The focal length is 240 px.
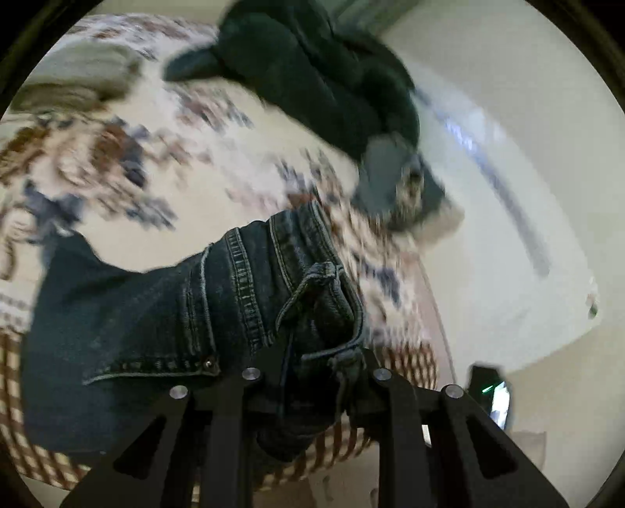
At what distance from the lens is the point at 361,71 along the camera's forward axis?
575mm

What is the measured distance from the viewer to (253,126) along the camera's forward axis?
1.570ft

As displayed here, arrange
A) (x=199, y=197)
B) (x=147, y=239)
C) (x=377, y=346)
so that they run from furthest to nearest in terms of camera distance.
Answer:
(x=377, y=346) > (x=199, y=197) > (x=147, y=239)

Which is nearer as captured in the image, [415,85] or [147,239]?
[147,239]

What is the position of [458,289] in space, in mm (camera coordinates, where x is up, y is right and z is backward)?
(-78, 408, -567)

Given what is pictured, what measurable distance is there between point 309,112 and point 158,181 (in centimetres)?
48.9

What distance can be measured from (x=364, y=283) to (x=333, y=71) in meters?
0.67

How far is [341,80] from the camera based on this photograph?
59.5 centimetres

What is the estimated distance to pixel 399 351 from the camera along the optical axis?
406mm

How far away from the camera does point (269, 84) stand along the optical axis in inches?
20.26

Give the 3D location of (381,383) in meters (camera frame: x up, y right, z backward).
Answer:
(-0.044, 0.024, -0.074)

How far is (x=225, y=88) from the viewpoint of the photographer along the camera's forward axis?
489 mm

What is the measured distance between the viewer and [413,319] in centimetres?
49.0

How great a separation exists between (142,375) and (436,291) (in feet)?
2.27

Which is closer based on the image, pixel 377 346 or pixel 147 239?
pixel 147 239

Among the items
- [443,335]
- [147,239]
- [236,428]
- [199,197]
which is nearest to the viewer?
[236,428]

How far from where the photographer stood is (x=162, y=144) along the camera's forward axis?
0.31 meters

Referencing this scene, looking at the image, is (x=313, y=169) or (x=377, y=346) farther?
(x=313, y=169)

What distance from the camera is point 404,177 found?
528mm

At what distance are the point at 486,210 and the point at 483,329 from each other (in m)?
0.34

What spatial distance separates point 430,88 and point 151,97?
3.349ft

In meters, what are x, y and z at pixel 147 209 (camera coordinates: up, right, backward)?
(0.072, -0.229, -0.257)

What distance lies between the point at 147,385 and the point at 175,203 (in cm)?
25.5
